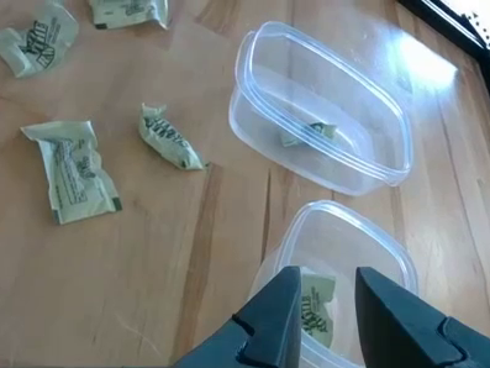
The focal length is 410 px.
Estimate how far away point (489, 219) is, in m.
0.431
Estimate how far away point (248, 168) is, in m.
0.275
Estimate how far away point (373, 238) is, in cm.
22.9
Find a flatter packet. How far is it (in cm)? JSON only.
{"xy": [316, 283], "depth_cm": 22.7}
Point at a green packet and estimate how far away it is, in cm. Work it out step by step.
Position in the image: (83, 193)
Endpoints: (47, 178), (100, 157)
Apparent size = √((100 - 47)² + (178 - 157)²) = 57 px
True size ≈ 2.8 cm
Distance from the camera = focal length × true size / apparent size = 410 × 2.8 / 57 = 20.1 cm
